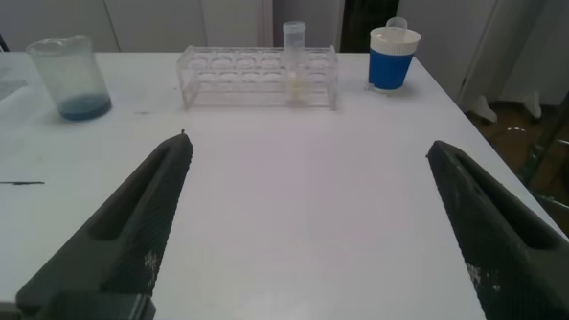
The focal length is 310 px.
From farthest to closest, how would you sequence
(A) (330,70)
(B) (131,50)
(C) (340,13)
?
(B) (131,50), (C) (340,13), (A) (330,70)

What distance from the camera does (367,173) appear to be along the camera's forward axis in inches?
14.56

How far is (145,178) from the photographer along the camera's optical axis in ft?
0.30

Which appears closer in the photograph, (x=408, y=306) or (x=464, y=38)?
(x=408, y=306)

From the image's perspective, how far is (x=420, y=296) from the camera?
25.6cm

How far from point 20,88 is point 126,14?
3.062 feet

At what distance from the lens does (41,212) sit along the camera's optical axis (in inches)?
12.93

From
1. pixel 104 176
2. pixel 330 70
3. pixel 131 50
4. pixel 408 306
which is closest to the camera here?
pixel 408 306

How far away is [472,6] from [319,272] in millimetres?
1564

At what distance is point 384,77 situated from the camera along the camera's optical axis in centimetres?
51.3

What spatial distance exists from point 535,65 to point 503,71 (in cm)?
17.1

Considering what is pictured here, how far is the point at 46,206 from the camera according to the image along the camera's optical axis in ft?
1.10

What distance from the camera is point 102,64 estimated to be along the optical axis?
0.63 meters

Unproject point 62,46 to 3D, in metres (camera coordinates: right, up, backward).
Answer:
(-0.305, 0.156, -0.424)

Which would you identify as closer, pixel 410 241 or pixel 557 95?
pixel 410 241

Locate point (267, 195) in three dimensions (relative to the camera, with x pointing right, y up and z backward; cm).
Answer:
(-1.8, -4.0, -34.4)

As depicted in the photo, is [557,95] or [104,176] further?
[557,95]

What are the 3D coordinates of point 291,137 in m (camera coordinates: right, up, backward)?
(0.010, 0.031, -0.428)

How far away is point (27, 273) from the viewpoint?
27.4 centimetres

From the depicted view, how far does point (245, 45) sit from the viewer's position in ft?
3.94

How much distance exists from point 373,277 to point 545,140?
3.479 feet

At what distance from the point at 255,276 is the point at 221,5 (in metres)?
1.19

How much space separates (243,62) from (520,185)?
41.1 cm
